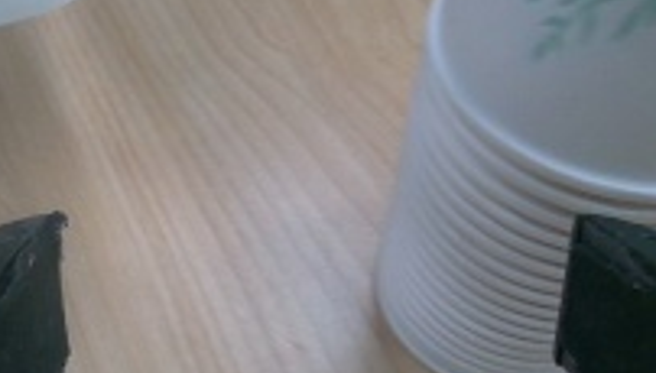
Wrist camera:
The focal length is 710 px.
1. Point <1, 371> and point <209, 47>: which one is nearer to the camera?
Point <1, 371>.
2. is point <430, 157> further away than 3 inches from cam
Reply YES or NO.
YES.
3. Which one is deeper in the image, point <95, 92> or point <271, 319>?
Point <95, 92>.
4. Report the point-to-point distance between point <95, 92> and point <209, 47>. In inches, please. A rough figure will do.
About 2 inches.
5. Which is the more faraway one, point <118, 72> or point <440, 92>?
Point <118, 72>.
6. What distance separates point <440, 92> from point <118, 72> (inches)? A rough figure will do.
About 6 inches.
